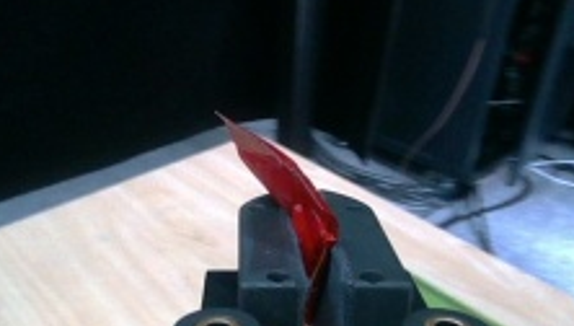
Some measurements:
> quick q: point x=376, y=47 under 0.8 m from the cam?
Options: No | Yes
No
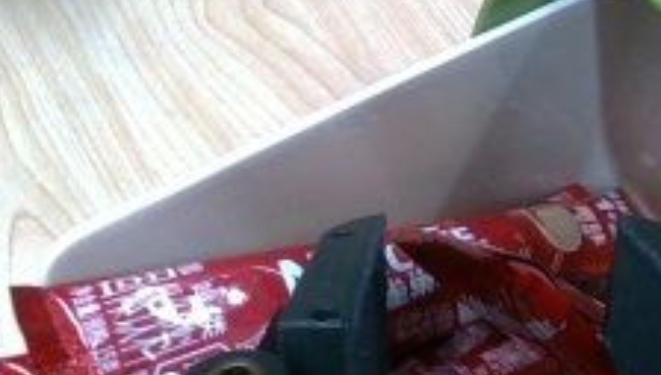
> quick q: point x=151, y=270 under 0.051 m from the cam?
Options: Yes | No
No
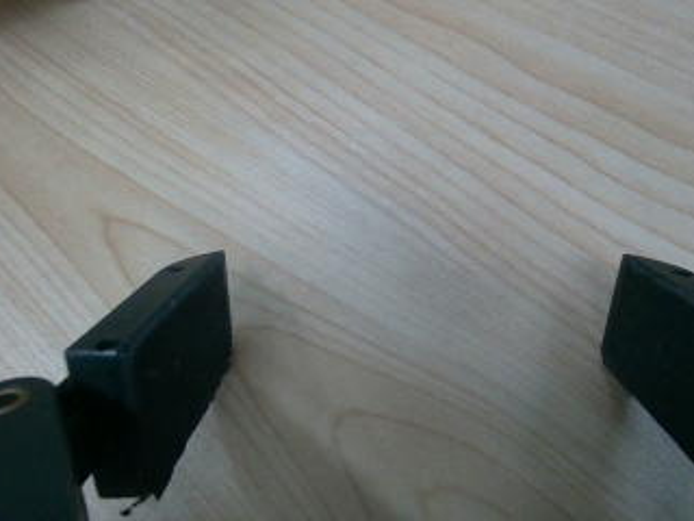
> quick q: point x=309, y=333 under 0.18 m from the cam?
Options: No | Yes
Yes
